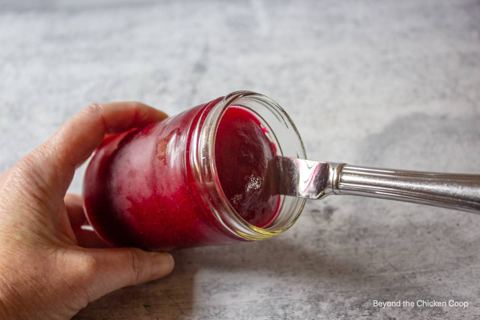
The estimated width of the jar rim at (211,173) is 0.07 metres.
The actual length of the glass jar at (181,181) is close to 0.11 metres.
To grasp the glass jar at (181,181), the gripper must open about 0.06 metres.
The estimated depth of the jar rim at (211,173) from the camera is 0.30 metres.
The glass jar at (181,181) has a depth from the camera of 0.31 metres.
